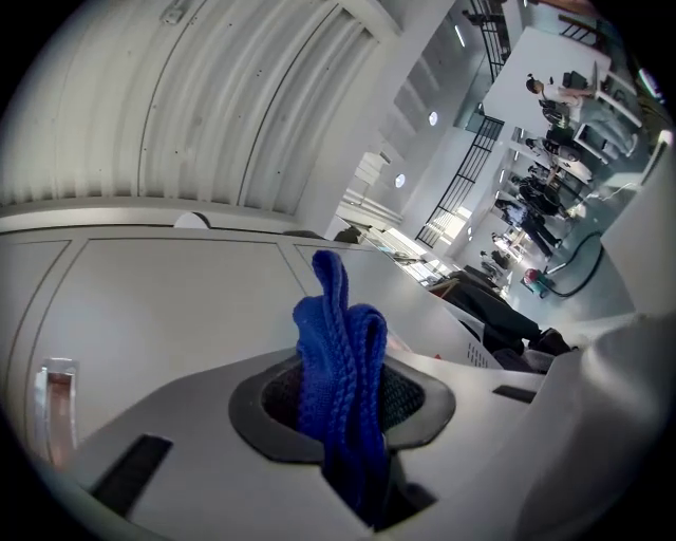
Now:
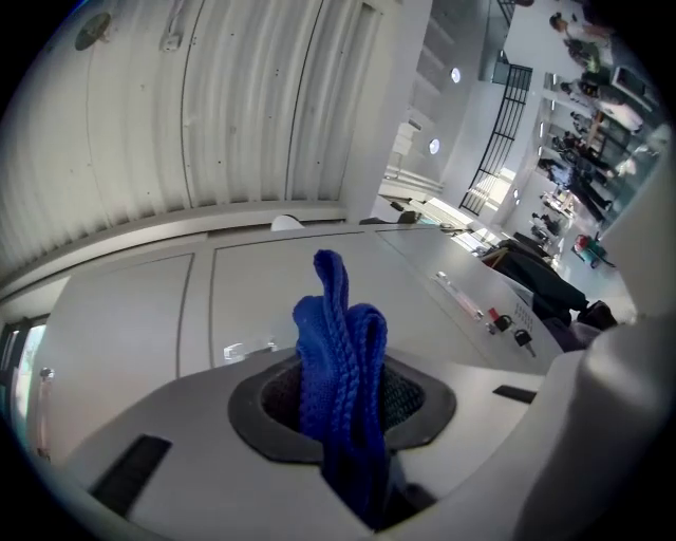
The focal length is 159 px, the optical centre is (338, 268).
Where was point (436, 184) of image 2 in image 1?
[397, 216]
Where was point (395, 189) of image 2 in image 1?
[357, 215]
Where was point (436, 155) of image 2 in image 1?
[400, 189]
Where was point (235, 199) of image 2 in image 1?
[183, 195]
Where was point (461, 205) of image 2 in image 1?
[417, 237]
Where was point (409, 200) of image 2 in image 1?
[369, 227]
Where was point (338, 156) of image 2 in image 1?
[301, 171]
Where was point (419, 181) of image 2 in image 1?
[381, 211]
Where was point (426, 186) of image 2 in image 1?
[386, 216]
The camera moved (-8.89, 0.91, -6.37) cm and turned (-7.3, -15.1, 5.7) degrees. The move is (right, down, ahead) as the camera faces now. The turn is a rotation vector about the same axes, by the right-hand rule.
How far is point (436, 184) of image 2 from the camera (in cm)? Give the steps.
Same point in image 1: (397, 216)
Lens distortion: too large to triangulate
Depth by eye: about 501.2 cm
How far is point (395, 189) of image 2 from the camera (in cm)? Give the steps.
Same point in image 1: (357, 215)
Lens distortion: too large to triangulate
Depth by eye: about 437.6 cm
